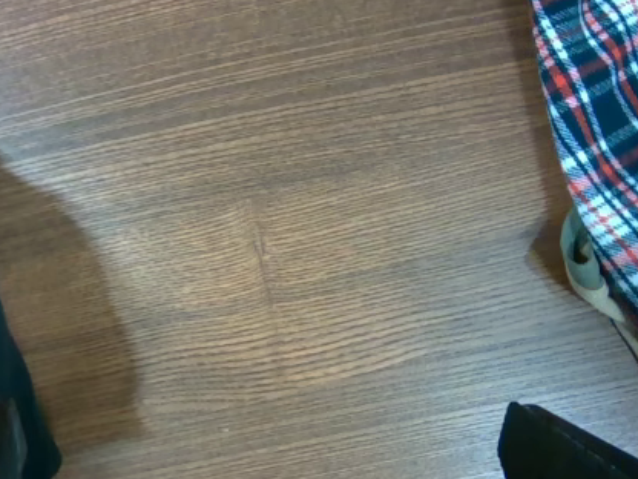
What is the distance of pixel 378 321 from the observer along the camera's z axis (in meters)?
0.258

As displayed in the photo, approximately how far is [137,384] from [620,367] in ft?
0.814

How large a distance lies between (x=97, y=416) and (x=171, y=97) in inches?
6.63

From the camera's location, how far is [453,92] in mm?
262

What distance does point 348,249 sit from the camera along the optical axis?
0.843ft

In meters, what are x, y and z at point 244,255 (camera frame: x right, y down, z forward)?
(-0.038, 0.008, 0.252)

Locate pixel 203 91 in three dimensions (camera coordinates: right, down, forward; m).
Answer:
(-0.060, -0.076, 0.252)

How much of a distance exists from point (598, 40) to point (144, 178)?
0.235 m

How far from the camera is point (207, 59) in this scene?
25.2 cm

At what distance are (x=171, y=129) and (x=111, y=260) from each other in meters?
0.074

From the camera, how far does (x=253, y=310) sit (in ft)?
0.828

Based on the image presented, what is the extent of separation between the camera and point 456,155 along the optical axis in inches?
10.32

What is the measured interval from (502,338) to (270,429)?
0.417 ft

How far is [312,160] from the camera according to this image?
0.256m

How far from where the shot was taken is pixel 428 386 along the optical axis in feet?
0.851

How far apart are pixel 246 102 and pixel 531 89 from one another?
0.147 m

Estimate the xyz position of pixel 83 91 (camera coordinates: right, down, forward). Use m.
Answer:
(-0.121, -0.077, 0.246)

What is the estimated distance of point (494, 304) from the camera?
26.3 cm
